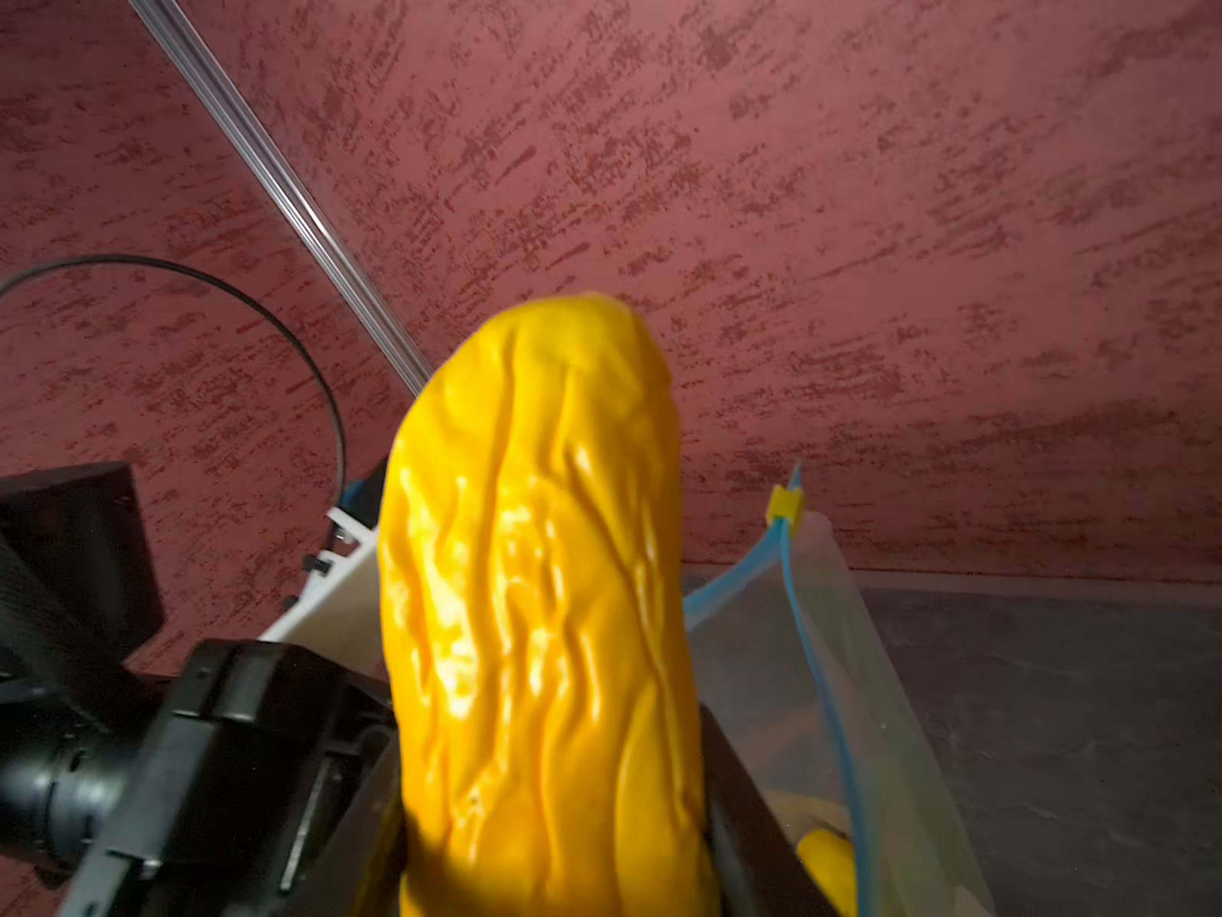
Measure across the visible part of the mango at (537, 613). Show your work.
Actual span ≈ 4.4 cm
Endpoints: (381, 624), (682, 603)
Span in the image = √((682 - 381)² + (624 - 603)²) = 302 px
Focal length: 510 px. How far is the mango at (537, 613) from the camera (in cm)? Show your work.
Depth = focal length · actual span / span in the image = 510 · 4.4 / 302 = 7.4 cm
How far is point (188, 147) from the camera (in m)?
0.63
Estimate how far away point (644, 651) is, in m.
0.07
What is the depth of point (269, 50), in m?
0.56
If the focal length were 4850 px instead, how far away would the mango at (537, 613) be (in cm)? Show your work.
Depth = focal length · actual span / span in the image = 4850 · 4.4 / 302 = 70.7 cm
